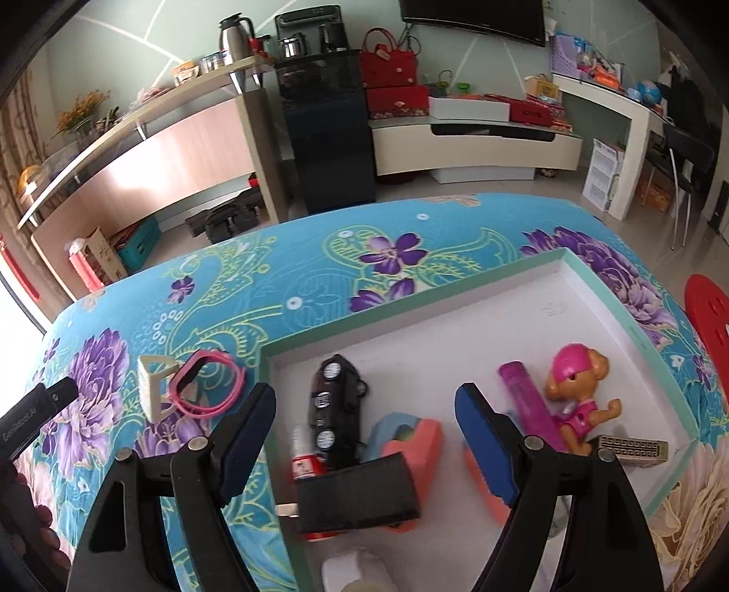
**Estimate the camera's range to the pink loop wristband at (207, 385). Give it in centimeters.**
20.7 centimeters

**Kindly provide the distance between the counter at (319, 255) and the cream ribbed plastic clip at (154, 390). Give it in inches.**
8.0 inches

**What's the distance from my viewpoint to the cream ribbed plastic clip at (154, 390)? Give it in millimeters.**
160 millimeters

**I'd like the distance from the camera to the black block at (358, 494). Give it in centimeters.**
9.5 centimeters

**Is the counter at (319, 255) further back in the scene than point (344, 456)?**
yes

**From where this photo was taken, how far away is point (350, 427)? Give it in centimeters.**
15.5 centimeters

